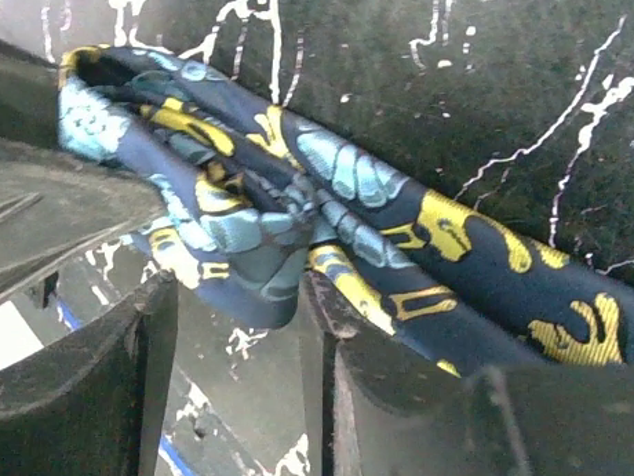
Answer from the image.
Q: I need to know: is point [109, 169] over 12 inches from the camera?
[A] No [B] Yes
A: A
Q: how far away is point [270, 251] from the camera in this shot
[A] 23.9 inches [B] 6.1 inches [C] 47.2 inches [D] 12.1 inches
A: B
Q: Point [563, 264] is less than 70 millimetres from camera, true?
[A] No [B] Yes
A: A
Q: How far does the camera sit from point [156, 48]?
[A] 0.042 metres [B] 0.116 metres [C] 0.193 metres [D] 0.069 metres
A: C
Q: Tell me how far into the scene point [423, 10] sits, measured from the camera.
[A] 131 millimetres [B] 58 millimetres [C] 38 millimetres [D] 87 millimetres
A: A
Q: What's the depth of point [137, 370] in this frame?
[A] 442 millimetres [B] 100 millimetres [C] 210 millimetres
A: B
